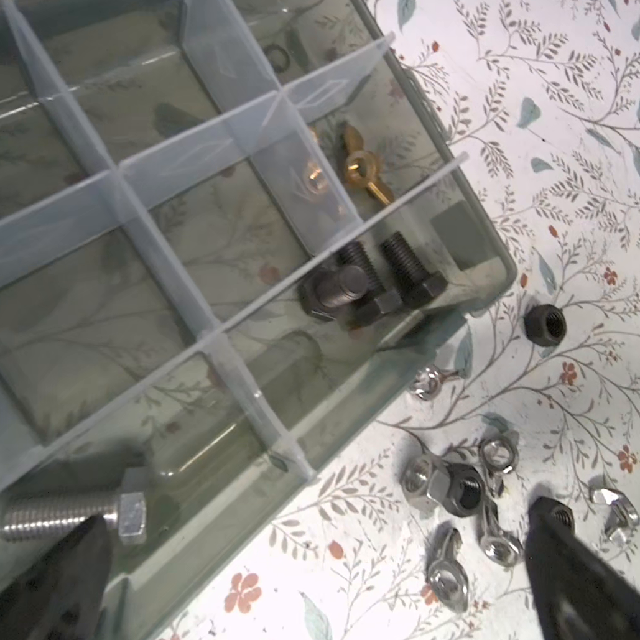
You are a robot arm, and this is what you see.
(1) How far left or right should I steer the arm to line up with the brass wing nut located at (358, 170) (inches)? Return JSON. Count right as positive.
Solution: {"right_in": 1}
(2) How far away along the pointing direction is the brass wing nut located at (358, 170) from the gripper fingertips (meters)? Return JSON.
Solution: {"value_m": 0.18}
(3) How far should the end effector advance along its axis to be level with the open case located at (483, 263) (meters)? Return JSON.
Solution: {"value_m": 0.15}
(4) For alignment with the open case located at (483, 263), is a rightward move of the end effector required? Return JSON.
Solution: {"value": true}
